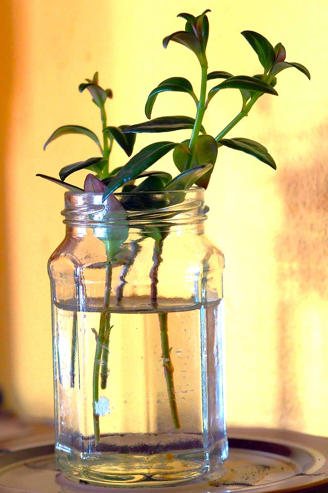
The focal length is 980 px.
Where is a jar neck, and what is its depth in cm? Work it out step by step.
Position in the image: (135, 213)
Opposite edges: (63, 215), (206, 211)
Span in the image = √((206 − 63)² + (215 − 211)²) = 143 px
True span ≈ 6.5 cm
Distance from the camera = focal length × true span ÷ span in the image = 980 × 6.5 ÷ 143 = 44.5 cm
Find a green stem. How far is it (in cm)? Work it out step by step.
Position in the image: (100, 347)
Opposite edges: (95, 446), (108, 261)
Span in the image = √((108 − 95)² + (446 − 261)²) = 185 px
True span ≈ 8.5 cm
Distance from the camera = focal length × true span ÷ span in the image = 980 × 8.5 ÷ 185 = 45.0 cm
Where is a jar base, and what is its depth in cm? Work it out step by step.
Position in the image: (142, 467)
Opposite edges: (62, 470), (222, 461)
Span in the image = √((222 − 62)² + (470 − 461)²) = 160 px
True span ≈ 7.2 cm
Distance from the camera = focal length × true span ÷ span in the image = 980 × 7.2 ÷ 160 = 44.1 cm
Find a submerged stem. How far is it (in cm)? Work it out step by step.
Position in the image: (164, 330)
Opposite edges: (162, 231), (175, 428)
Span in the image = √((175 − 162)² + (428 − 231)²) = 197 px
True span ≈ 9.0 cm
Distance from the camera = focal length × true span ÷ span in the image = 980 × 9.0 ÷ 197 = 44.8 cm
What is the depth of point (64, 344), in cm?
46.8
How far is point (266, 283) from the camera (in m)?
0.569
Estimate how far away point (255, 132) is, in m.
0.566
